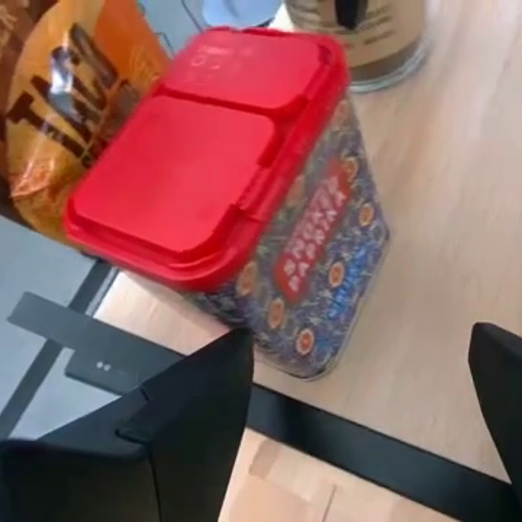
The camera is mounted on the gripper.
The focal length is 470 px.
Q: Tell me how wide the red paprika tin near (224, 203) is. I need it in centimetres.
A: 6.1 cm
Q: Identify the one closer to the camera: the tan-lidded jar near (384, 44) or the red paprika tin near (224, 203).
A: the red paprika tin
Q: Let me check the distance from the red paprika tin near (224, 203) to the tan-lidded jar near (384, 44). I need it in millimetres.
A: 127 mm
